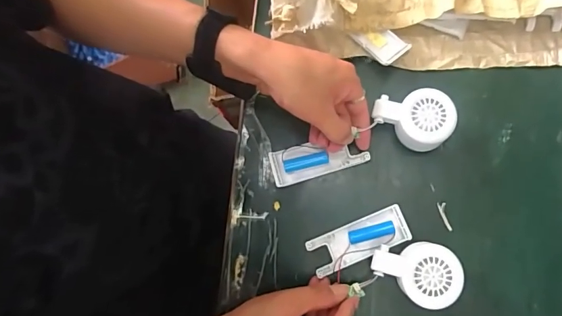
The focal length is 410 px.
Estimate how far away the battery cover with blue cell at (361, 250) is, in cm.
41.9
